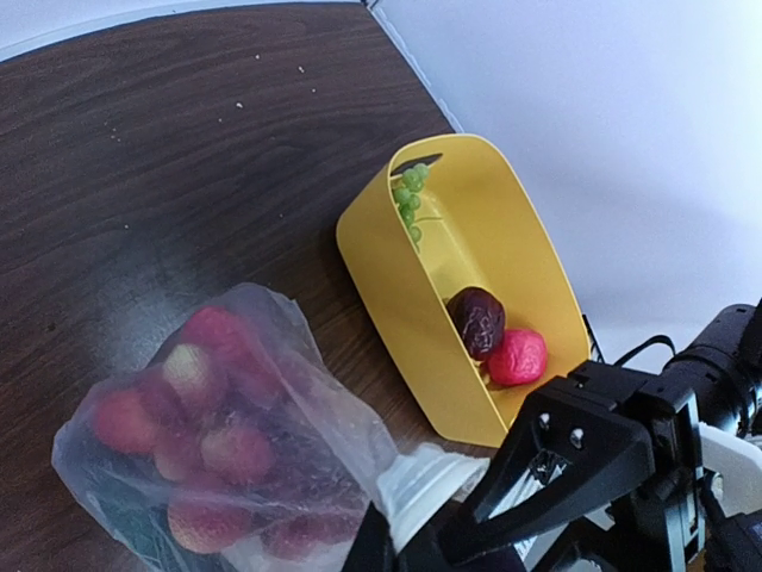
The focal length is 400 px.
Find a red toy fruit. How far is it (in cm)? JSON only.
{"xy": [517, 362], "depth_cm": 44.1}
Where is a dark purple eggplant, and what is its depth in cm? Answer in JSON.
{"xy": [478, 312], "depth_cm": 41.3}
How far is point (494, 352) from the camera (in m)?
0.454
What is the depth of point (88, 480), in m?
0.207
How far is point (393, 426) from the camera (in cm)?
39.2
